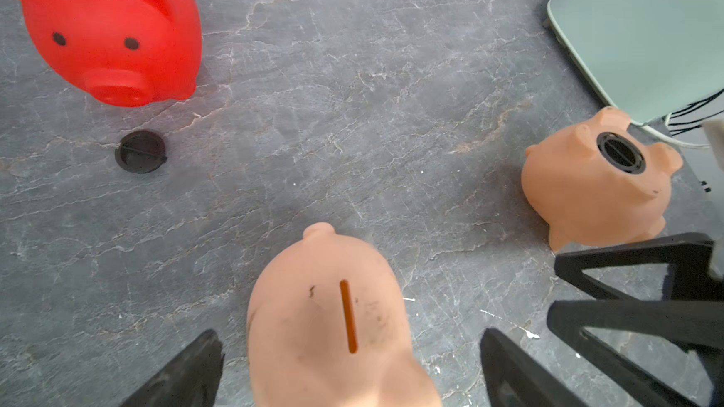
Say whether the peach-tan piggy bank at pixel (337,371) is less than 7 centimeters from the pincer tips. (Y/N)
Y
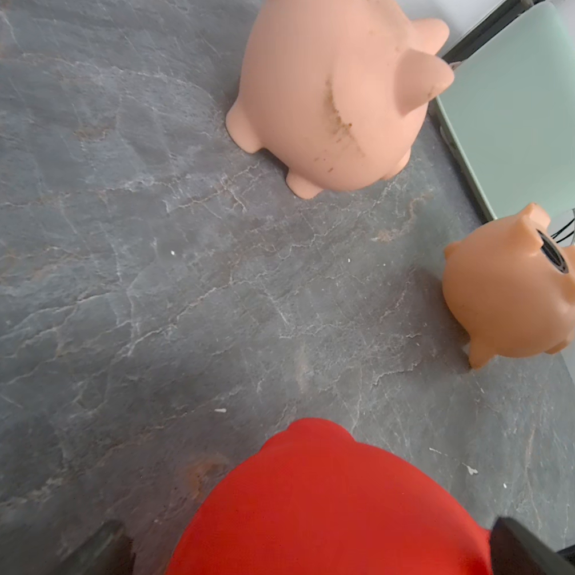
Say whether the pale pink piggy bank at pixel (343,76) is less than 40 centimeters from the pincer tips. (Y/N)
Y
